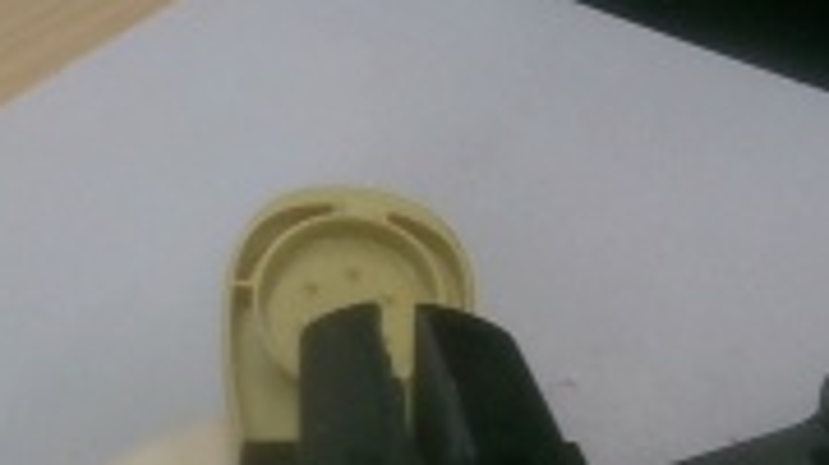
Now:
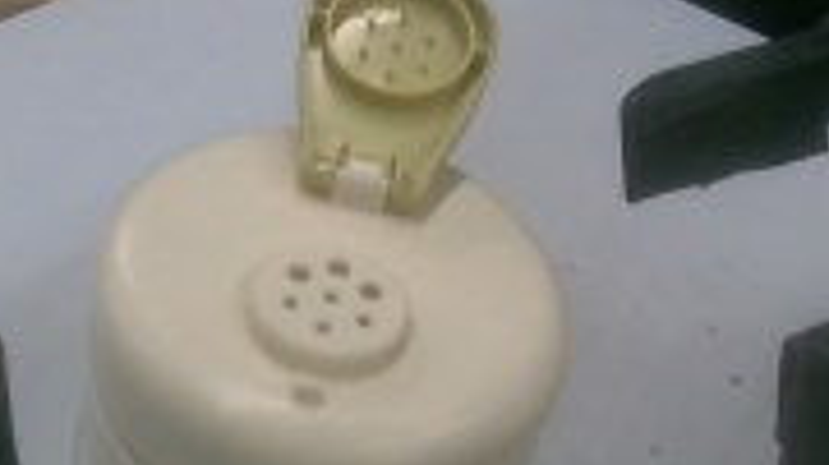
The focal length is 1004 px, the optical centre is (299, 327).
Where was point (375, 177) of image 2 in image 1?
out of view
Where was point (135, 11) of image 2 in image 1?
[63, 124]
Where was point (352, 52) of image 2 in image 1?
[290, 326]
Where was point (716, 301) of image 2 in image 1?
[735, 400]
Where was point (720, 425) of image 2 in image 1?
out of view
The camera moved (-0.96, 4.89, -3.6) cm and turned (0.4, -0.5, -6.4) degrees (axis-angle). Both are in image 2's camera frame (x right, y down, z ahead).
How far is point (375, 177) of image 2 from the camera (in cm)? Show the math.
In image 1: out of view, so can't triangulate
Estimated depth ≈ 16.6 cm
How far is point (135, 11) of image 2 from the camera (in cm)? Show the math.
In image 1: (63, 124)
Lens distortion: small
Corrected for the turn = (63, 124) rotated by (-0.4, 0.5, 6.4) degrees = (96, 107)
Parallax in y = 107 - 11 = 96 px
Pixels from centre = 107 - 327 = -220 px
Depth = (focal length * move down - pixels from centre * move ahead) / parallax = (1004 * 4.89 - (-220) * (-3.6)) / 96 = (4909.56 - 792) / 96 = 4117.56 / 96 = 42.9 cm
